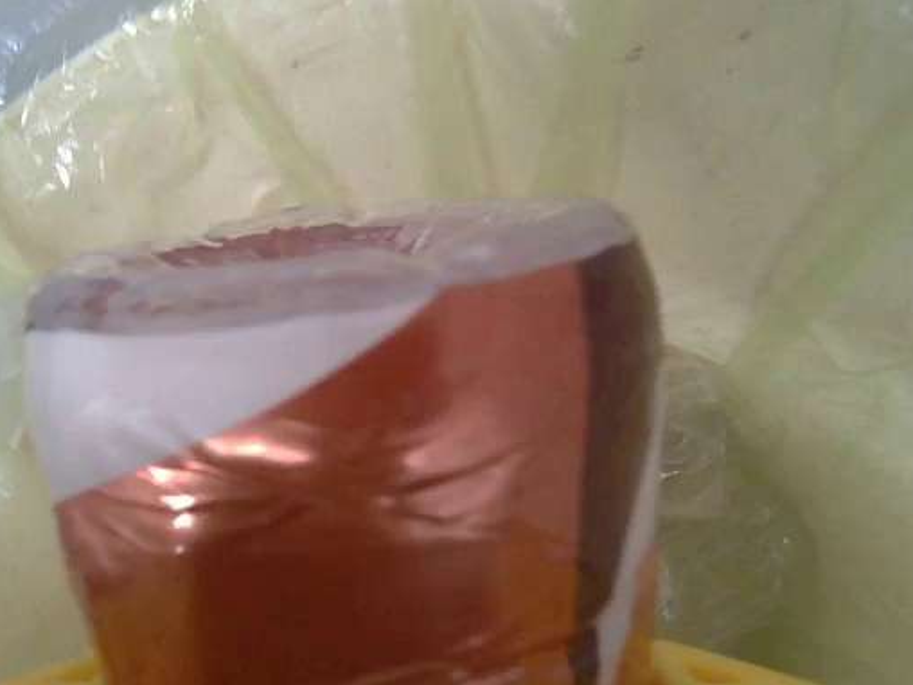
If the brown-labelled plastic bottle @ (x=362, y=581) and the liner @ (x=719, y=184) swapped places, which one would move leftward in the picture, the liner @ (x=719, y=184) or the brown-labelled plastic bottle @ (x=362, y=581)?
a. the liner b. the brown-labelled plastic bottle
a
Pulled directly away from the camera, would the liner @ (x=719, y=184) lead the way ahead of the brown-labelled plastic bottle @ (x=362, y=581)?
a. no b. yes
b
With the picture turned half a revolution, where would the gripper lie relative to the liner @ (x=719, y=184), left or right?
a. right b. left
a
